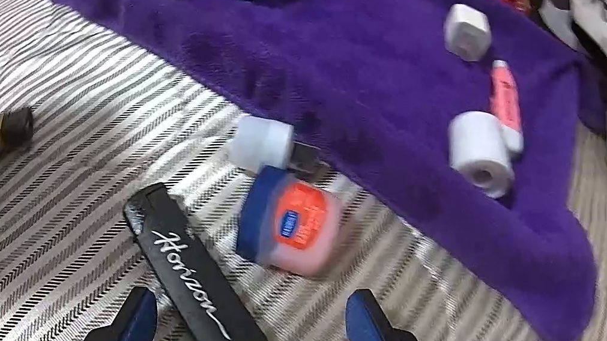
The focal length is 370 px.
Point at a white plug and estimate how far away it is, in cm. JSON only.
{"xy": [466, 25], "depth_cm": 19.0}
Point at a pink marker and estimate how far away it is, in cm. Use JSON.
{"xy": [506, 111], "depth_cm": 16.9}
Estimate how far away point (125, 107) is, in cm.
17.4
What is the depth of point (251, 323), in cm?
11.7
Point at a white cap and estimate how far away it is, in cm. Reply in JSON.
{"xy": [262, 141], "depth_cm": 14.0}
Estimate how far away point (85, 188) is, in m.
0.15
